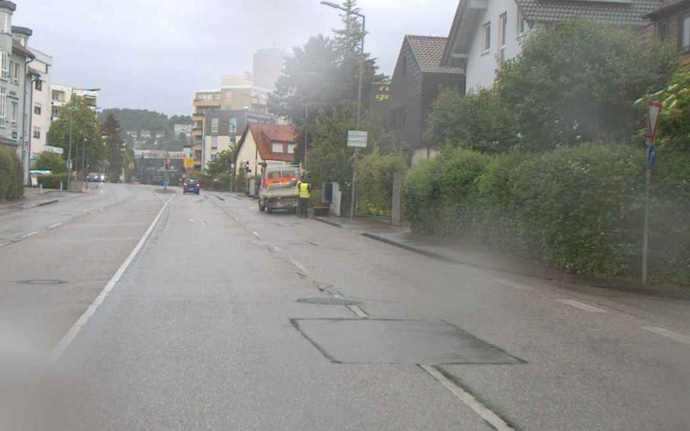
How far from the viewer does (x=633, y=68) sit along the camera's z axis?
21836 mm

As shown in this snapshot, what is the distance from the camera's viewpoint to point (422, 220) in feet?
103

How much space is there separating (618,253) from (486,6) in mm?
26010

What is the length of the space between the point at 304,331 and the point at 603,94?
12.3 meters

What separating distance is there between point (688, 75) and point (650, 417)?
1278cm

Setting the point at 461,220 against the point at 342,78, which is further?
the point at 342,78

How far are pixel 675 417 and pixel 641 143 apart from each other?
14650 millimetres

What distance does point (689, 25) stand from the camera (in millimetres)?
28134

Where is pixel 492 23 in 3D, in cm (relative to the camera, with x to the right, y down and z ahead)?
(603, -753, 4374)

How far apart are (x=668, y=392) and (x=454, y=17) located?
126ft

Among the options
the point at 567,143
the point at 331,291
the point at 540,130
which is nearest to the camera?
the point at 331,291

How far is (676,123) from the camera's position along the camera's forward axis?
1879cm

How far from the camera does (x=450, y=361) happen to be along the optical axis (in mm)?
9612

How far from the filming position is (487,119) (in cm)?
3069

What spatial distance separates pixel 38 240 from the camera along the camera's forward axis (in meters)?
25.6

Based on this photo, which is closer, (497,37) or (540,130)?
(540,130)

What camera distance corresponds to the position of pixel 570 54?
22592mm

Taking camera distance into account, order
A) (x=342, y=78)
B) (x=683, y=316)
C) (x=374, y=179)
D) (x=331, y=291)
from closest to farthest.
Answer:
(x=683, y=316) < (x=331, y=291) < (x=374, y=179) < (x=342, y=78)

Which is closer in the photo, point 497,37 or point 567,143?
point 567,143

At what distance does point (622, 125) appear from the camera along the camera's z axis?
22.9m

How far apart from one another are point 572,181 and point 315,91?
5034 cm

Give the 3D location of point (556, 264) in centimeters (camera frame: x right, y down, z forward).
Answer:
(415, 91, 2124)

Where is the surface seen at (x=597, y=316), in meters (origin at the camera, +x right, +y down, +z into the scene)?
(3.09, 1.19, 13.32)
